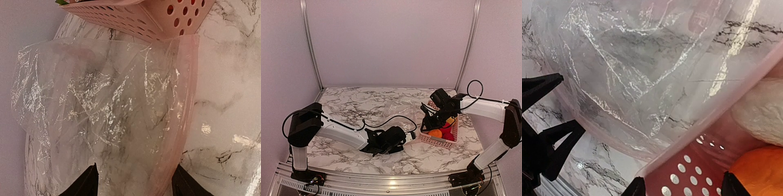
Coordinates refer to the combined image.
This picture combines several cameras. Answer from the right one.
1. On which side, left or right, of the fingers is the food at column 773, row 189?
right
